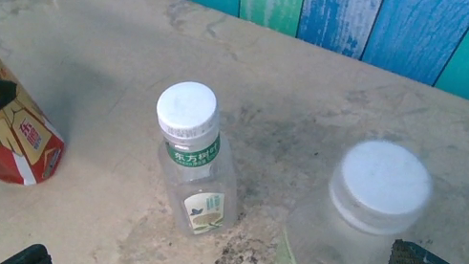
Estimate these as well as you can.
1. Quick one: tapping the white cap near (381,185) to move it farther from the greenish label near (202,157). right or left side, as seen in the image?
left
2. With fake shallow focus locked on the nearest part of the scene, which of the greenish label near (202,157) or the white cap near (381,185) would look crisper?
the white cap
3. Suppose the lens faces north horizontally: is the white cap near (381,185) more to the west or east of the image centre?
east
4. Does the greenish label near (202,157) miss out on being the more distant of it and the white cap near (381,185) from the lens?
no
